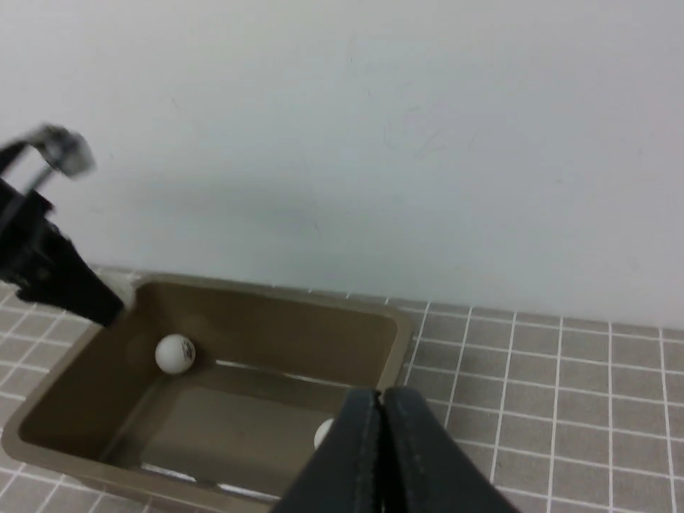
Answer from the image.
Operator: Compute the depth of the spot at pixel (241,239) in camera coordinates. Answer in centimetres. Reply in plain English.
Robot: In camera coordinates, the spot at pixel (241,239) has a depth of 74.6 cm.
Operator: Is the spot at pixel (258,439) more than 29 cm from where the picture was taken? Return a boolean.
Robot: True
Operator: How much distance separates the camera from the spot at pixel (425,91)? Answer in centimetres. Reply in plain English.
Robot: The distance from the camera to the spot at pixel (425,91) is 55.3 cm.
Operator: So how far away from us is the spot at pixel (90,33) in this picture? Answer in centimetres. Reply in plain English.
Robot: The distance from the camera to the spot at pixel (90,33) is 61.4 cm.
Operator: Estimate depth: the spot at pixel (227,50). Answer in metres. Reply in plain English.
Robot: Relative to the camera, the spot at pixel (227,50) sits at a depth of 0.581 m.
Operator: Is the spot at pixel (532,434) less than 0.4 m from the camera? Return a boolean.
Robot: False
